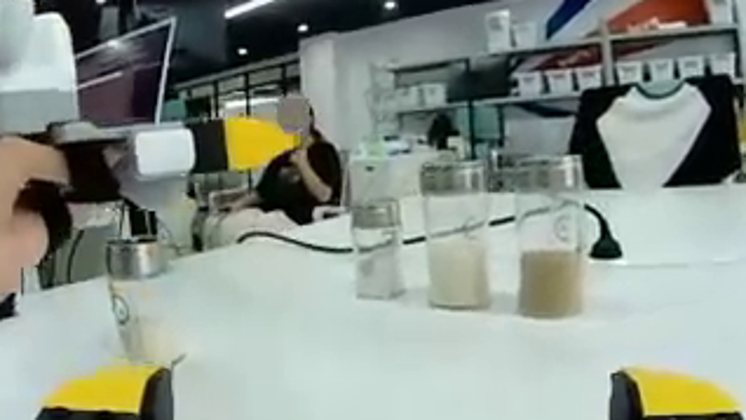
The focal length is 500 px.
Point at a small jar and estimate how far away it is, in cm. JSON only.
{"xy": [456, 202], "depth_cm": 39.0}
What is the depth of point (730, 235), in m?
0.494
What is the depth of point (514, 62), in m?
5.392
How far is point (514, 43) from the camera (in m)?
5.404
